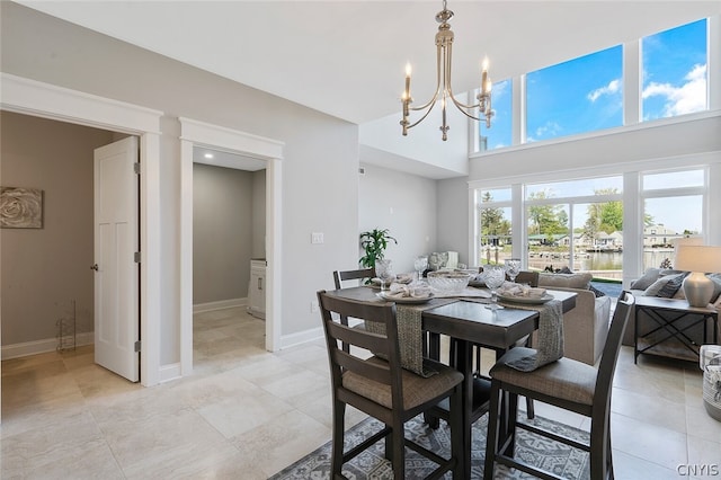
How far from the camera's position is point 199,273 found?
18.1 ft

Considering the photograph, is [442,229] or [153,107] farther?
[442,229]

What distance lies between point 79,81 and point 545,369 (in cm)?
346

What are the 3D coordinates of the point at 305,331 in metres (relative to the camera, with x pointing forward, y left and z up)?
(3.85, 0.63, -1.06)

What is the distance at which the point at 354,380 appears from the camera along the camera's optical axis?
5.01 feet

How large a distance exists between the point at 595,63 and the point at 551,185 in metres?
2.30

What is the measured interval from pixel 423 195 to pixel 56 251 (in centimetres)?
638

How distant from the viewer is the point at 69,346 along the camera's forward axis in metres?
3.62

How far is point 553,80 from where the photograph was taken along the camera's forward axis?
21.9ft

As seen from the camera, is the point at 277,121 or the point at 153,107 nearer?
the point at 153,107

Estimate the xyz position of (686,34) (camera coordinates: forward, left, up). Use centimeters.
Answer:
(534, -524, 330)

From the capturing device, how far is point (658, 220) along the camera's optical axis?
5.53 m

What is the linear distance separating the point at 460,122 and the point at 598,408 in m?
6.99

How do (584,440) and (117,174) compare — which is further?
(117,174)

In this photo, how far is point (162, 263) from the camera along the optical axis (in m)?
2.82

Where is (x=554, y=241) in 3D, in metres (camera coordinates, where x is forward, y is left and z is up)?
(6.68, -3.91, -0.03)

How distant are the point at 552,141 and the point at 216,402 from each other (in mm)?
7018

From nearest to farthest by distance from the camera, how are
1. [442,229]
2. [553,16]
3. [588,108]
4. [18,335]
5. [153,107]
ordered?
1. [553,16]
2. [153,107]
3. [18,335]
4. [588,108]
5. [442,229]

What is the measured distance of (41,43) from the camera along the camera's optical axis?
2242 mm

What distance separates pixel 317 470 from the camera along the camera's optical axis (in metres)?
1.74

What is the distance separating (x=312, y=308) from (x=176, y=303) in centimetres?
148

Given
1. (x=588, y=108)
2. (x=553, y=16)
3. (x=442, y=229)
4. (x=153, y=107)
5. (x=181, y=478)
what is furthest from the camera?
(x=442, y=229)

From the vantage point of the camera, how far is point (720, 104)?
5.00 metres
